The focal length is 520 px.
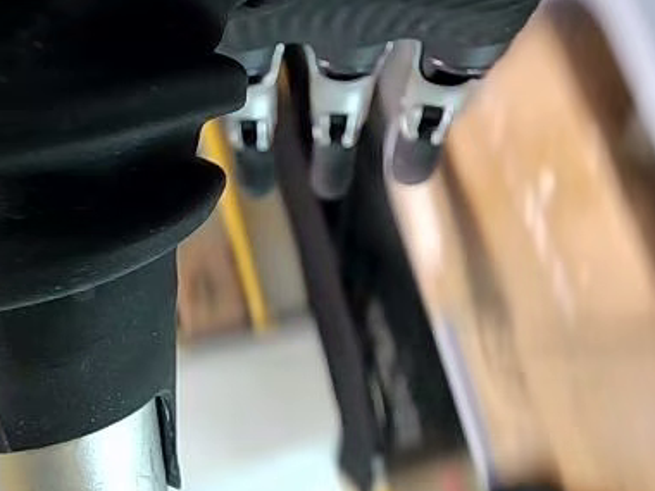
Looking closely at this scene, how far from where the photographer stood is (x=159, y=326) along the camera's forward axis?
0.08 m

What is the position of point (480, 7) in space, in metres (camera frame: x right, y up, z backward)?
(0.027, 0.043, -0.099)

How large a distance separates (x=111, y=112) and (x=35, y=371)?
1.35 inches

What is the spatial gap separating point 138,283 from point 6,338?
1.7 centimetres

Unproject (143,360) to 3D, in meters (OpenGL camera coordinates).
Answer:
(-0.028, -0.017, -0.075)

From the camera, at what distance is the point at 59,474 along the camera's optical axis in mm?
69

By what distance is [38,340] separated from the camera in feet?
0.20

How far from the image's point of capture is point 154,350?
7.8cm

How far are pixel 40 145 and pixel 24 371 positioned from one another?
1.18 inches

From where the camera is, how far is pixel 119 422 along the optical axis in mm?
73

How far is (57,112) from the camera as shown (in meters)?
0.05

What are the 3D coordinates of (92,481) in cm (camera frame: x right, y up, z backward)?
(-3.4, -3.5, -7.2)

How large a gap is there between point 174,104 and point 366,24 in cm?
4.6

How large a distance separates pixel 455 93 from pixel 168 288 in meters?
0.10

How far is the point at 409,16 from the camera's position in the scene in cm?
9.4

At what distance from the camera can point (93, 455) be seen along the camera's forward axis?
0.233 ft

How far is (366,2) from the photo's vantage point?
0.282ft
